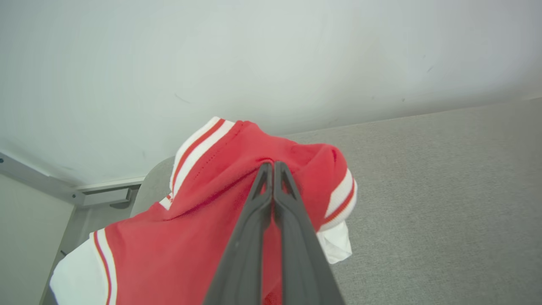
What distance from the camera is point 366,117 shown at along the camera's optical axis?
0.562m

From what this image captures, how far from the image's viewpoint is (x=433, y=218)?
26.0 cm

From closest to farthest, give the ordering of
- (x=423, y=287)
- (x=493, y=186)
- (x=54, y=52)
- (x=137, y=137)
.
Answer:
1. (x=423, y=287)
2. (x=493, y=186)
3. (x=54, y=52)
4. (x=137, y=137)

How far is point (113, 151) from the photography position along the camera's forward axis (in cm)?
56.6

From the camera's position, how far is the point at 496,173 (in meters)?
0.291

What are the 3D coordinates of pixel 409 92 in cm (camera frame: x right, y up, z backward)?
(34.4, 13.4, -50.3)

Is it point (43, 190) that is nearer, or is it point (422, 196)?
point (422, 196)

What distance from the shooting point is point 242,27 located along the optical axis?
1.128 feet

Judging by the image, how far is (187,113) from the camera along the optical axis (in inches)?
19.14

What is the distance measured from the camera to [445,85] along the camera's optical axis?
495 millimetres

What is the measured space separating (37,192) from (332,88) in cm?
83.5

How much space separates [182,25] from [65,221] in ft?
2.316

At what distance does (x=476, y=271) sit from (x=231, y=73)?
465mm

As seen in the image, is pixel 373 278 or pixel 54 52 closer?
pixel 373 278

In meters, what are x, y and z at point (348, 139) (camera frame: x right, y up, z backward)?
(0.136, 0.013, -0.360)

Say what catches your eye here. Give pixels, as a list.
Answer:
- red-and-white jersey (198, 228)

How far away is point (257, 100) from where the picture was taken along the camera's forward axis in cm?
47.6

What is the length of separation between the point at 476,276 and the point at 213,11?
49.3 cm
